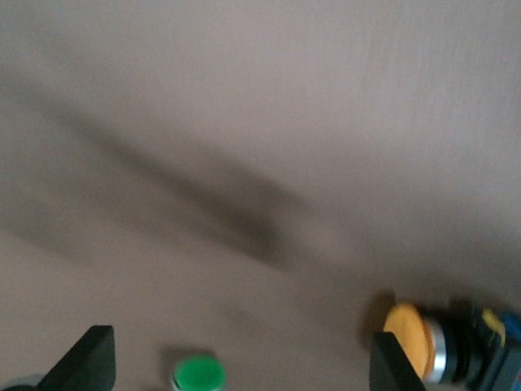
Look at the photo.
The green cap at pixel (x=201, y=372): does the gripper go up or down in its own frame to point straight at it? down
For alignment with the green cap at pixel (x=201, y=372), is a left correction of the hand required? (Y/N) Y.
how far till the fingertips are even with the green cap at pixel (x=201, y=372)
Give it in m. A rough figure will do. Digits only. 0.05
